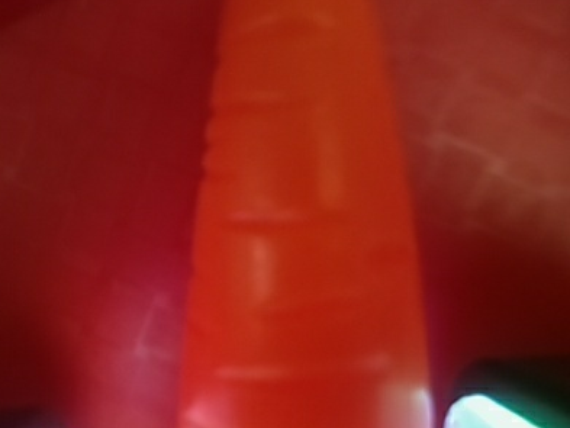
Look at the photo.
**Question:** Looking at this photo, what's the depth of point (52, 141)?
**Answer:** In camera coordinates, point (52, 141) has a depth of 75 millimetres.

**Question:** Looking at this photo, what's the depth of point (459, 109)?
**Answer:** In camera coordinates, point (459, 109) has a depth of 77 millimetres.

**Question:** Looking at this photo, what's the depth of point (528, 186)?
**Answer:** In camera coordinates, point (528, 186) has a depth of 79 millimetres.

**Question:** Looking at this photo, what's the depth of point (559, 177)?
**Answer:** In camera coordinates, point (559, 177) has a depth of 79 millimetres.

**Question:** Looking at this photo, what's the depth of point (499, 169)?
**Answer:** In camera coordinates, point (499, 169) has a depth of 78 millimetres.

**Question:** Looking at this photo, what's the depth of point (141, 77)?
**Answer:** In camera coordinates, point (141, 77) has a depth of 75 millimetres.

